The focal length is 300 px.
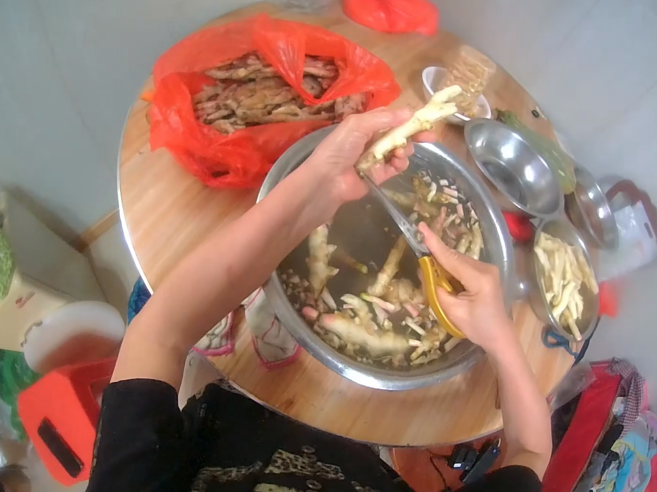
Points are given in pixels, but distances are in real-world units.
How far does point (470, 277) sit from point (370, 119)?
18.3 cm

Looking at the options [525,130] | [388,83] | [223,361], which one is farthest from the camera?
[525,130]

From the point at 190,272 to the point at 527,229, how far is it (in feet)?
2.123

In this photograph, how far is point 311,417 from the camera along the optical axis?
1.185 ft

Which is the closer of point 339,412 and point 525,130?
point 339,412

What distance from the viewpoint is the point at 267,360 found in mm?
375

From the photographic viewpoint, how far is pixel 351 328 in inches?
13.51

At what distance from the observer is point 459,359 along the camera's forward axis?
0.337m

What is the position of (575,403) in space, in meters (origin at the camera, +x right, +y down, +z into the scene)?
(1.342, 0.852, 1.028)

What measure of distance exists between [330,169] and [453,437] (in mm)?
450

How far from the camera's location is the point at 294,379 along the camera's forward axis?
37.4cm

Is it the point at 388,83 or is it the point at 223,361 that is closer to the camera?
the point at 223,361

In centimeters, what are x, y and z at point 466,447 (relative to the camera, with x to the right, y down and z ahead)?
(40.2, 59.2, 65.7)

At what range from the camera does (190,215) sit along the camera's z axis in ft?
1.403

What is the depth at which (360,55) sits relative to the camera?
406 millimetres

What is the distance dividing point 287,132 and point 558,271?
0.547 metres

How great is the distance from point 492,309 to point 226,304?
10.45 inches

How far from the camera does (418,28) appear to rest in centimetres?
77.9

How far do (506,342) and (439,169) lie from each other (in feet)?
0.974

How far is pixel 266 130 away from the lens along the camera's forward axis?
1.326ft

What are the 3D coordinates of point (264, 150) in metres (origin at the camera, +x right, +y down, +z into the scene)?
(-0.091, -0.137, 0.404)

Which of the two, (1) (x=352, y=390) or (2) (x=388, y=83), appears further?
(2) (x=388, y=83)

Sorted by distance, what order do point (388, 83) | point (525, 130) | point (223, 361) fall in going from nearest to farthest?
point (223, 361)
point (388, 83)
point (525, 130)
